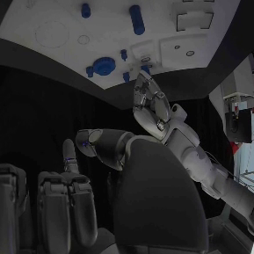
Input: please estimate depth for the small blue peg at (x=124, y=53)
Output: Approximately 27.5 centimetres
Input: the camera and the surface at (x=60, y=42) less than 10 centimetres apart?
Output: No
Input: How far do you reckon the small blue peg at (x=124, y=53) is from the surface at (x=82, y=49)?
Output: Approximately 9.7 centimetres
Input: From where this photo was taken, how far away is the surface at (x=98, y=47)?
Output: Approximately 24.5 centimetres
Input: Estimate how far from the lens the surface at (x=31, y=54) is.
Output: Approximately 18.7 centimetres
